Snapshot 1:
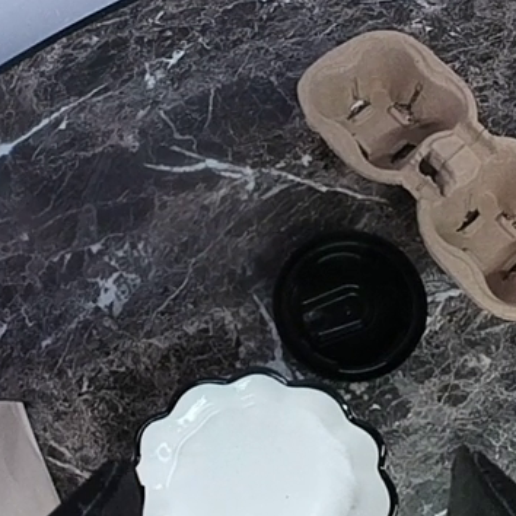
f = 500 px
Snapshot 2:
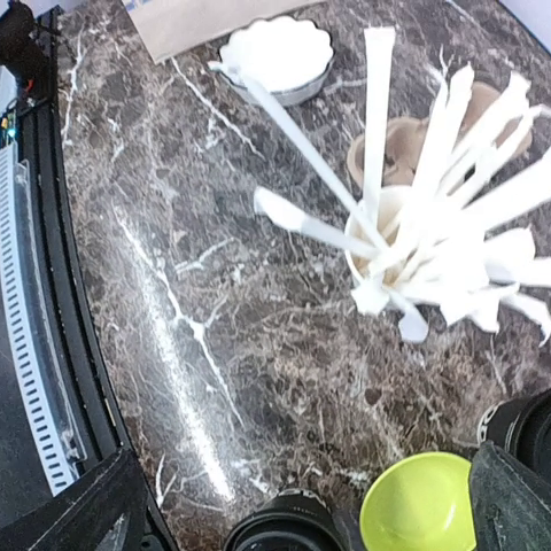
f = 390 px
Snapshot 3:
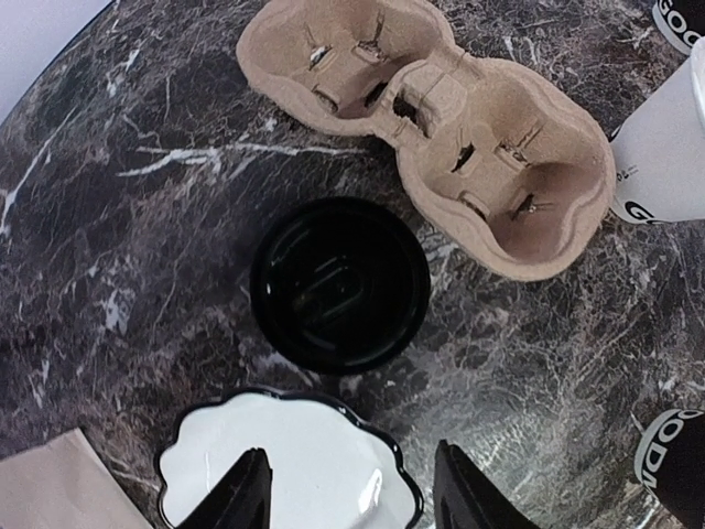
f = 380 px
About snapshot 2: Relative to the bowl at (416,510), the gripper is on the left.
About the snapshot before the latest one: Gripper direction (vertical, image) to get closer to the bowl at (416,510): down.
